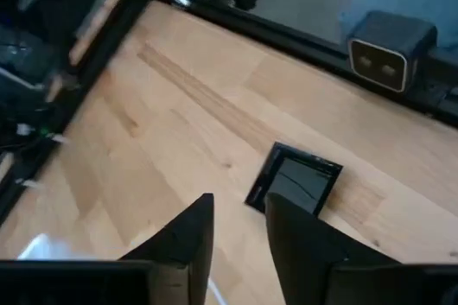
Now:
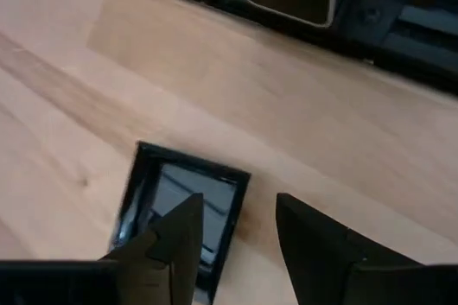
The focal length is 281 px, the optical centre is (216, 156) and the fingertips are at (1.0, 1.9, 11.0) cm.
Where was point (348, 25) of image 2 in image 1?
[414, 92]
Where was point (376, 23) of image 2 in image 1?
[434, 93]
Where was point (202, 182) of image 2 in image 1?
[309, 171]
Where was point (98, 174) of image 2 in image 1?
[239, 161]
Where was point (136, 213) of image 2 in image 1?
[263, 186]
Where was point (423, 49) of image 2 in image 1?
out of view
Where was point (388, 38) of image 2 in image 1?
[442, 102]
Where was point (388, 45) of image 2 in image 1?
[442, 106]
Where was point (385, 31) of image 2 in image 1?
[441, 98]
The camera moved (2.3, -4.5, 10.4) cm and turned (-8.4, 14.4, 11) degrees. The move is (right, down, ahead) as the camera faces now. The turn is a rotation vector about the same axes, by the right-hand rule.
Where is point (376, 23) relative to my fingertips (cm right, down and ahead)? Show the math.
Same point in image 1: (434, 93)
Lens distortion: too large to triangulate
Depth by eye: about 11.4 cm
Right of the camera: about 6.6 cm
Down from the camera: about -5.5 cm
From the fingertips = (right, down, depth) - fingertips = (6.6, -5.5, 11.4) - (1.0, 1.9, 11.0) = (5.6, -7.4, 0.4) cm
Would the fingertips close on that exact spot? no
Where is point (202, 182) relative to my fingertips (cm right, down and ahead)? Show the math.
Same point in image 1: (309, 171)
Lens distortion: small
Corrected for the turn = (309, 171) rotated by (8.4, -14.4, -11) degrees = (233, 119)
Disparity in y = 119 - 182 = -63 px
Pixels from centre = 119 - 156 = -37 px
Depth = (focal length * move down - pixels from centre * move ahead) / disparity = (281 * (-4.5) - (-37) * 10.4) / (-63) = (-1264.5 - (-384.8)) / (-63) = -879.7 / (-63) = 14.0 cm
Right of the camera = (x - centre x) * depth / focal length = (202 - 216) * 14.0 / 281 = -0.7 cm
Down from the camera = (y - centre y) * depth / focal length = (182 - 156) * 14.0 / 281 = 1.3 cm
From the fingertips = (right, down, depth) - fingertips = (-0.7, 1.3, 14.0) - (1.0, 1.9, 11.0) = (-1.7, -0.6, 3.0) cm
Would the fingertips close on that exact spot? no
